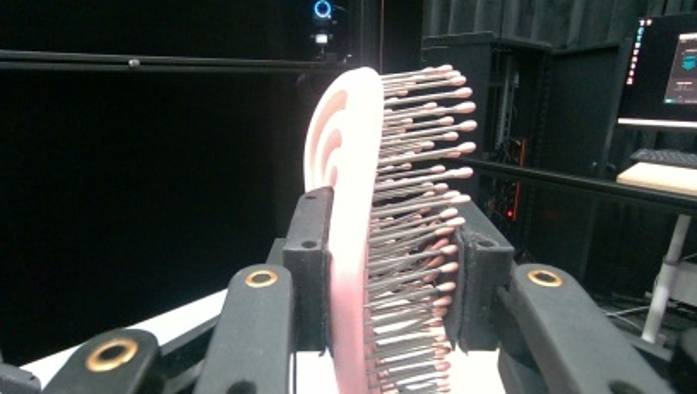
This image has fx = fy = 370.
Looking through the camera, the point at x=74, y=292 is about 41 in away.
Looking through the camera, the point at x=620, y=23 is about 61 in away.
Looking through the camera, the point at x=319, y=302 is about 3 in away.
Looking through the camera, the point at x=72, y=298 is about 41 in away.
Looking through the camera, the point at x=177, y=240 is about 47 in away.
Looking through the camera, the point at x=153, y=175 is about 43 in away.
